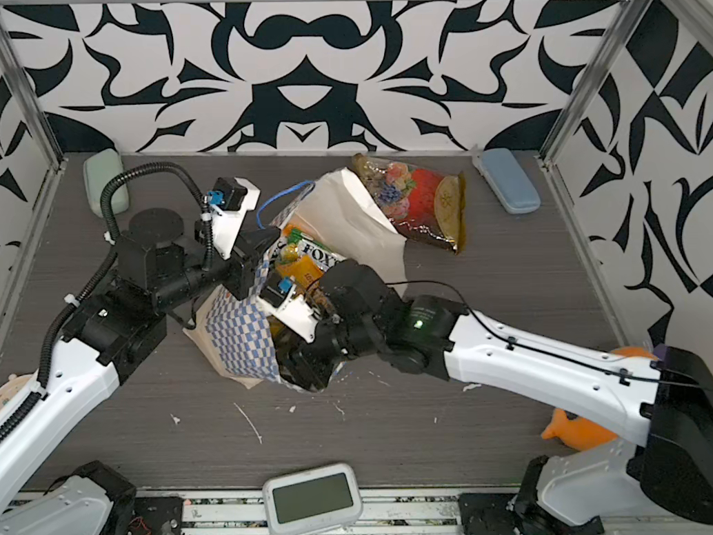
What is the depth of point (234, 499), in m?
0.784
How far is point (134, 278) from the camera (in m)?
0.536
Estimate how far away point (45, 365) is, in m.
0.484
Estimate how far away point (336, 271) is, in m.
0.610
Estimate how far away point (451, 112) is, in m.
1.200
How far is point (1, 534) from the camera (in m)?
0.495
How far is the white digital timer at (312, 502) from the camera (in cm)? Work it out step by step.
True size ≈ 13.6 cm
Edge pixels: (264, 513), (359, 491)
Size in pixels = √((359 - 264)² + (513 - 491)²) = 98 px
Focal length ≈ 520 px
Depth = focal length · true size / size in pixels = 520 · 13.6 / 98 = 72.2 cm
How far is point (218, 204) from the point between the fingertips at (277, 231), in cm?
13.7
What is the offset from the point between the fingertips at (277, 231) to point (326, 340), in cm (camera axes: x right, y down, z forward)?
6.2, 13.4, -5.1
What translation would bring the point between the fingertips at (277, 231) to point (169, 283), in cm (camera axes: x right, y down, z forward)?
-11.9, 5.1, -12.1
